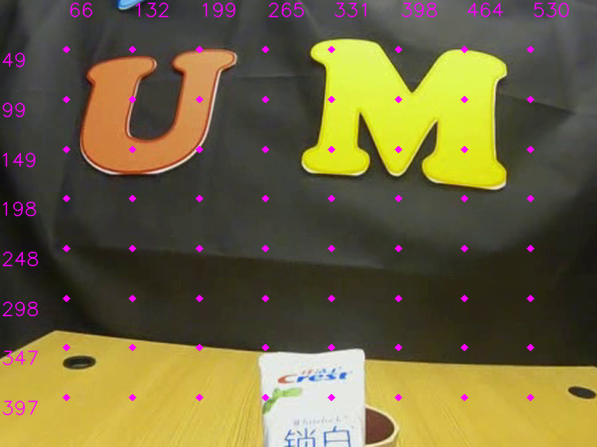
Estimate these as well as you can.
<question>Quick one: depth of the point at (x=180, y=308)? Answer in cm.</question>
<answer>About 68.9 cm.</answer>
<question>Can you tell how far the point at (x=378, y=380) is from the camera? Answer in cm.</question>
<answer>About 56.8 cm.</answer>
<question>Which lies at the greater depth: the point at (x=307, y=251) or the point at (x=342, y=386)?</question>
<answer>The point at (x=307, y=251).</answer>
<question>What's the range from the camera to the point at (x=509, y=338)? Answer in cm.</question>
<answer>About 65.8 cm.</answer>
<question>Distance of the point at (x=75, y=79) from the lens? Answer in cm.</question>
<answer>About 71.6 cm.</answer>
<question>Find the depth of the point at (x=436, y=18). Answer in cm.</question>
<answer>About 68.8 cm.</answer>
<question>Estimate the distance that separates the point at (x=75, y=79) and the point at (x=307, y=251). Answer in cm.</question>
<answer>About 59.5 cm.</answer>
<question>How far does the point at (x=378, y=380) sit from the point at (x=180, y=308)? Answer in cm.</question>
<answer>About 35.3 cm.</answer>
